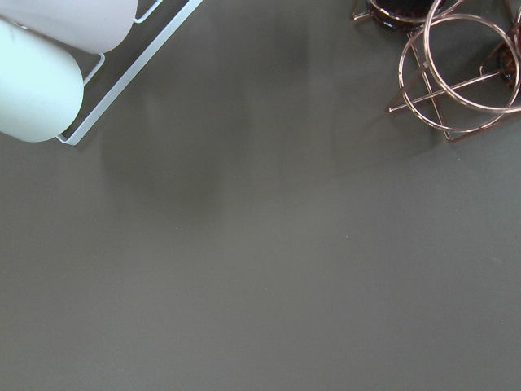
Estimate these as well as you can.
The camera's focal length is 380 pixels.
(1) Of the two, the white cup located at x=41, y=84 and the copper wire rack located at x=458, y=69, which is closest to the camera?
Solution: the white cup
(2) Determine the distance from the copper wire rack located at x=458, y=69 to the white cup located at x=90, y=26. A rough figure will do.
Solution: approx. 12 in
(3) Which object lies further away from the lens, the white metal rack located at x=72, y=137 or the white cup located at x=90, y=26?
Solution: the white metal rack
